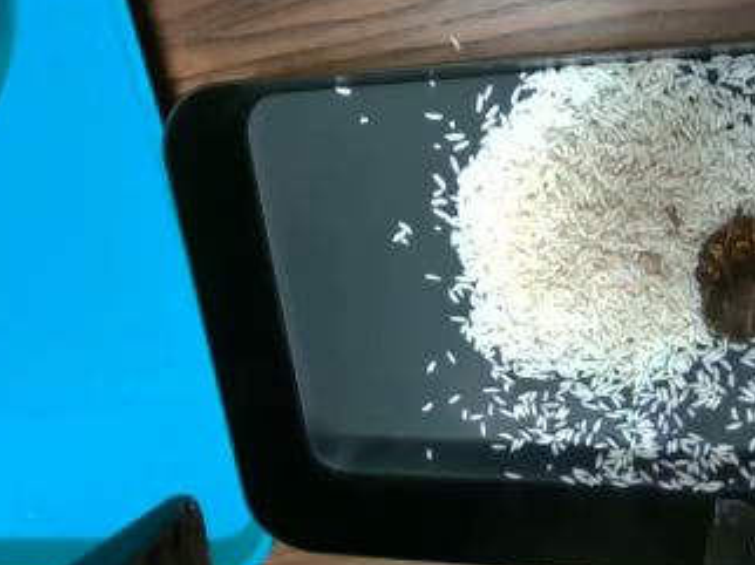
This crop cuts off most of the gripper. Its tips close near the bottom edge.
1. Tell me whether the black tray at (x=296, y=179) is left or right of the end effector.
Left for the black tray at (x=296, y=179).
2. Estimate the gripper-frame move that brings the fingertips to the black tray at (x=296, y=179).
Go 0.061 m to the left, 0.021 m down and 0.204 m forward.
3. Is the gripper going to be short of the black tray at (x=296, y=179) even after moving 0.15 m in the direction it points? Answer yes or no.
yes
